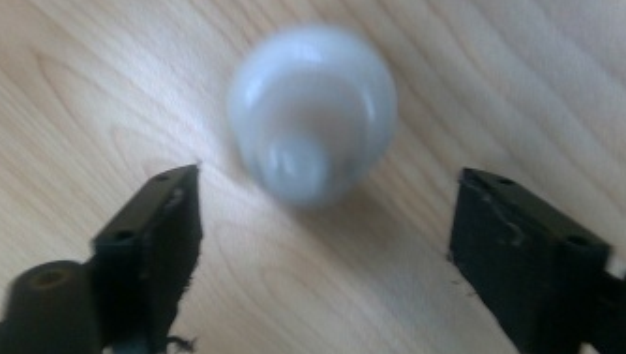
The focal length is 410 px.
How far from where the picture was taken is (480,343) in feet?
0.468

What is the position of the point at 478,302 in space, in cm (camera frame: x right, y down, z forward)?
(5.5, 4.2, 13.8)

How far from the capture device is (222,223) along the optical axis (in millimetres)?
132

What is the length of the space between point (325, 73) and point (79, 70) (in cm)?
7.5

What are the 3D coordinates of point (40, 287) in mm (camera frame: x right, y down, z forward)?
(-43, 17, 61)

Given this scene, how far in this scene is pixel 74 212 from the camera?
13.3 cm

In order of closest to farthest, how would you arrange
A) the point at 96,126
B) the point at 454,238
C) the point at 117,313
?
the point at 117,313 → the point at 454,238 → the point at 96,126

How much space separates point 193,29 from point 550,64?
10.0 cm

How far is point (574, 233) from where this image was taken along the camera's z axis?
0.070 metres

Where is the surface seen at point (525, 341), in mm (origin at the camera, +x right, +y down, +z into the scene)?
(37, 29, 74)

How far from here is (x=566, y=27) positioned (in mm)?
113

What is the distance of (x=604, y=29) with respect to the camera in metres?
0.113

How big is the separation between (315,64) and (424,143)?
40mm

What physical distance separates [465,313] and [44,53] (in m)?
0.158

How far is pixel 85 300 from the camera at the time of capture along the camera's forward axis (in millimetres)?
59

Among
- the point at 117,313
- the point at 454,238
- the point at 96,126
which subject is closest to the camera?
the point at 117,313

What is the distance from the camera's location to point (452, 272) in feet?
0.444

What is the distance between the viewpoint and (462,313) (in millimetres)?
140

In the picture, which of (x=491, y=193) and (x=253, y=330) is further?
(x=253, y=330)

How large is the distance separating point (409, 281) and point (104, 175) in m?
0.106

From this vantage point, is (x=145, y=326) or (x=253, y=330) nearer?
(x=145, y=326)

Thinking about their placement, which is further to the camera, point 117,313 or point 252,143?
point 252,143

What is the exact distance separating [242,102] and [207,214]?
1.59 inches
